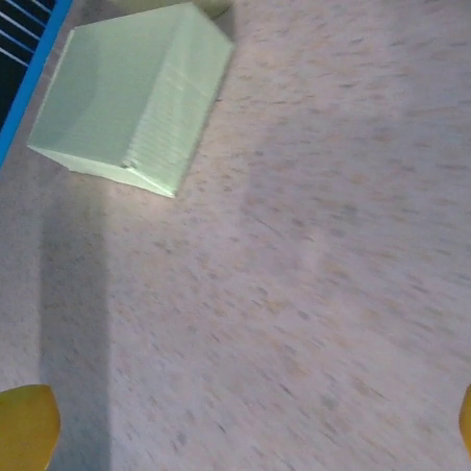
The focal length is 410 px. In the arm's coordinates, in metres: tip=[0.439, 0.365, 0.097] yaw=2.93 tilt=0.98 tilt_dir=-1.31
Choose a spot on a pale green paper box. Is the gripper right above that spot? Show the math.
Pale green paper box: at (123, 115)
Spot straight below the gripper: (379, 407)
Gap right in the image ≈ -0.117 m
Gap up in the image ≈ 0.164 m
Image right, in the arm's axes = (cos(yaw), sin(yaw)) = (cos(2.93), sin(2.93)) = (-0.978, 0.210)
Image up, in the arm's axes = (-sin(yaw), cos(yaw)) = (-0.210, -0.978)
Move = gap right · image right + gap up · image up = -0.117 · (-0.978, 0.210) + 0.164 · (-0.210, -0.978) = (0.080, -0.185) m
New position = tip + move = (0.439, 0.365) + (0.080, -0.185) = (0.519, 0.180) m
Length of the move = √(0.080² + (-0.185)²) = 0.202 m
Lined up (within 0.02 m)? 0.202 ≥ 0.02, so no
